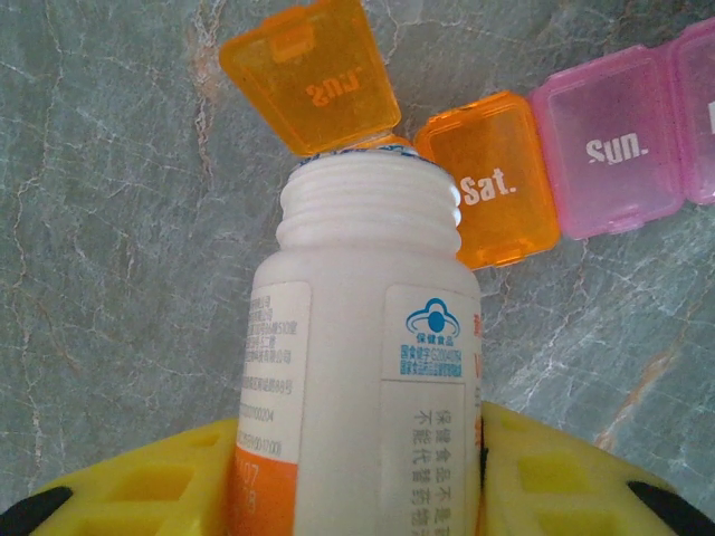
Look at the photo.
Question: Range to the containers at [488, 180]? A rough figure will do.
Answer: Roughly 0.11 metres from the viewpoint.

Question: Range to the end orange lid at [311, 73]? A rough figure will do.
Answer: Roughly 0.09 metres from the viewpoint.

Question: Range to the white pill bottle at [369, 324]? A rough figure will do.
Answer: Roughly 0.06 metres from the viewpoint.

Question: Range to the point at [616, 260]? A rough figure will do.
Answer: Roughly 0.13 metres from the viewpoint.

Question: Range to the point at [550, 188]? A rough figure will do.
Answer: Roughly 0.11 metres from the viewpoint.

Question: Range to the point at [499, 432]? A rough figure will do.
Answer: Roughly 0.07 metres from the viewpoint.

